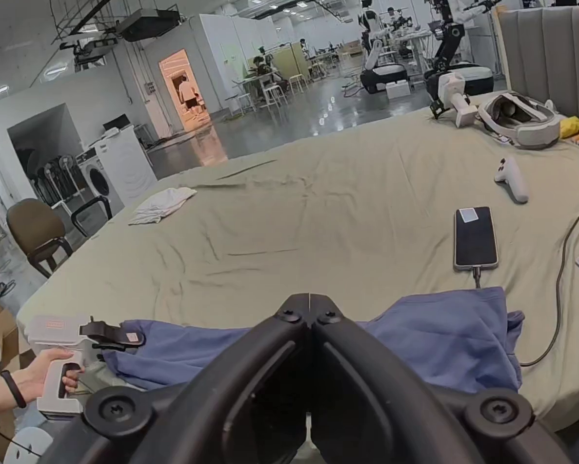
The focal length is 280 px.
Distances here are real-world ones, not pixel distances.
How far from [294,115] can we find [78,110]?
575.2 cm

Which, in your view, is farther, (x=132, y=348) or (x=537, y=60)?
(x=537, y=60)

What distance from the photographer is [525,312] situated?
26.9 cm

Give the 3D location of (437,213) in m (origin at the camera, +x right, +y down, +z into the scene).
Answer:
(0.291, -0.028, 0.495)

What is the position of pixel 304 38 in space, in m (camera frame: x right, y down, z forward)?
(0.312, -5.015, 6.015)

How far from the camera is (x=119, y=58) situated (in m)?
5.789

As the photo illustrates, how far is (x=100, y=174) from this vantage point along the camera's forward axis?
8.032ft

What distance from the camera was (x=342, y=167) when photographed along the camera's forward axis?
0.807 m

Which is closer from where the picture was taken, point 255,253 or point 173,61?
point 255,253

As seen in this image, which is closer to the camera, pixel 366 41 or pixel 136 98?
pixel 366 41

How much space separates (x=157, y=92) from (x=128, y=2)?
2.776 metres

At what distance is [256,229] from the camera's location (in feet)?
2.253

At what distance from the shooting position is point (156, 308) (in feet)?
1.822

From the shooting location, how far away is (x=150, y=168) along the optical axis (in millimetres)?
2881

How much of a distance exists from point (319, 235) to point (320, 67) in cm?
686.3

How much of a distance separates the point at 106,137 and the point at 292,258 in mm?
2776

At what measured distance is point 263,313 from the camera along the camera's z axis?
461 millimetres

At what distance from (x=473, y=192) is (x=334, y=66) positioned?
694.4 cm

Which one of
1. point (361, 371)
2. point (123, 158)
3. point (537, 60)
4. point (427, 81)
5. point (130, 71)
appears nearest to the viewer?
point (361, 371)

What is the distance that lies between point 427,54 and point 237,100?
4.744m

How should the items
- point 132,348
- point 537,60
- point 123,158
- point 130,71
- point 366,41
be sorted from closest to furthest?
point 132,348 → point 537,60 → point 123,158 → point 366,41 → point 130,71

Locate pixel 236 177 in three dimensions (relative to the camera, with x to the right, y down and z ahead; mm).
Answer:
(-209, -211, 1063)

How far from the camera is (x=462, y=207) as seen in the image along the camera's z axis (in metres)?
0.475
